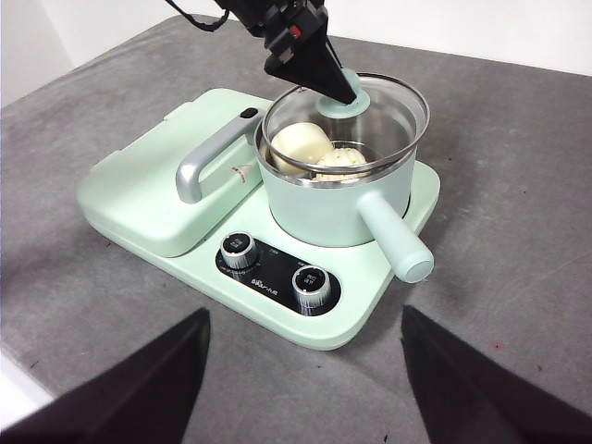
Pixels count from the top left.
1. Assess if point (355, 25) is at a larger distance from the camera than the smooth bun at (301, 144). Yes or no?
yes
